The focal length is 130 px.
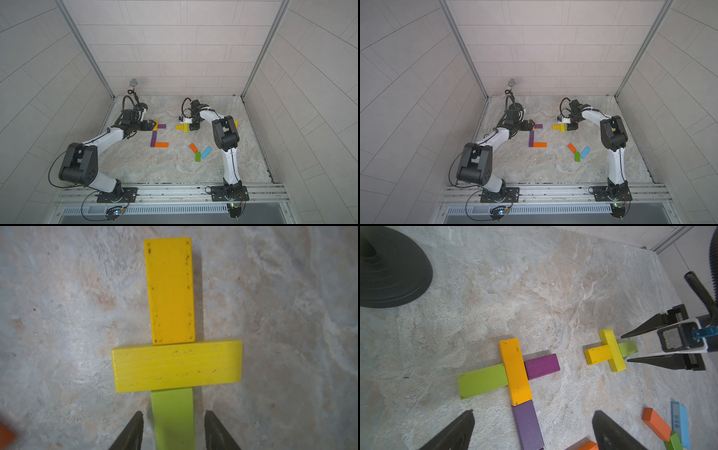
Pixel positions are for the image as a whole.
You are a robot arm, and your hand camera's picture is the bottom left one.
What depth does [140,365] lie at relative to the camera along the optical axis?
0.088m

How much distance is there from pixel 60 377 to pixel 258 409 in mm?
175

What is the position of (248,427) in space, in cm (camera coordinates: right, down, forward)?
(7.2, 7.4, 12.1)

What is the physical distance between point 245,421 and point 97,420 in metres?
0.134

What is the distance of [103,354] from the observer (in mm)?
99

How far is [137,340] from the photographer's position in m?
0.099

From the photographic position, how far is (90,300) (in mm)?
93

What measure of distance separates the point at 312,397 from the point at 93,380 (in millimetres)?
203

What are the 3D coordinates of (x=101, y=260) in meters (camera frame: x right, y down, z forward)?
(-0.052, -0.057, 0.091)

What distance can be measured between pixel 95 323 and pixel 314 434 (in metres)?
0.232

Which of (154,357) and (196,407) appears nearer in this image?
(154,357)

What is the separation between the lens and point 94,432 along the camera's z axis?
108 millimetres

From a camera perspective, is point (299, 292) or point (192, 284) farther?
point (299, 292)

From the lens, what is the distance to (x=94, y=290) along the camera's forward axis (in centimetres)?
9.3

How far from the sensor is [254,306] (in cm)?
10.5

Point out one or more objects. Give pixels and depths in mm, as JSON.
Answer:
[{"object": "lemon-yellow block", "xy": [177, 365], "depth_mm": 91}, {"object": "golden-yellow block", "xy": [170, 289], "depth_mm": 84}, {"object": "lime green block", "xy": [173, 419], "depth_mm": 95}]

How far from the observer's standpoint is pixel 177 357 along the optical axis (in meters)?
0.090
